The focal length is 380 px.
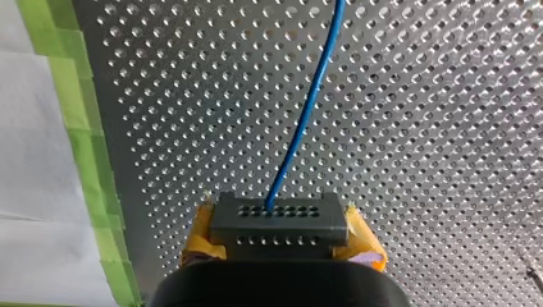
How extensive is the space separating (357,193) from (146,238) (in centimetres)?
28.4

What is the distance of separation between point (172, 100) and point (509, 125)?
1.125 ft

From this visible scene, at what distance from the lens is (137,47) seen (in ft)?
1.188

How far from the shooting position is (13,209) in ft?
1.682

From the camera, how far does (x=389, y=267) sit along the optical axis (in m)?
0.531

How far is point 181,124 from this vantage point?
1.343ft

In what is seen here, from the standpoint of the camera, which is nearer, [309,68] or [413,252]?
[309,68]

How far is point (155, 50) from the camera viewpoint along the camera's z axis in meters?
0.363

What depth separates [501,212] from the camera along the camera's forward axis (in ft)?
1.516

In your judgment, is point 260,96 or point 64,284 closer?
point 260,96

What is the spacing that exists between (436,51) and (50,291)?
0.634 m

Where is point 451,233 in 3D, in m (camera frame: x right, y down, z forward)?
(0.223, 0.087, 0.486)

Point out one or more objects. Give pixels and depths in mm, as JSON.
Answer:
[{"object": "connector", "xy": [278, 221], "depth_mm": 119}]

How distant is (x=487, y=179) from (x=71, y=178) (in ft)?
1.583

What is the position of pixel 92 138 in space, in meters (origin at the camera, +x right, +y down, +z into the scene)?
(-0.198, -0.028, 0.425)

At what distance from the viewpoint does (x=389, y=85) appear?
37.3 cm

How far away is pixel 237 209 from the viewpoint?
0.412 feet

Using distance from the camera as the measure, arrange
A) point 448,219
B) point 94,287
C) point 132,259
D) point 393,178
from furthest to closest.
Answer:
1. point 94,287
2. point 132,259
3. point 448,219
4. point 393,178
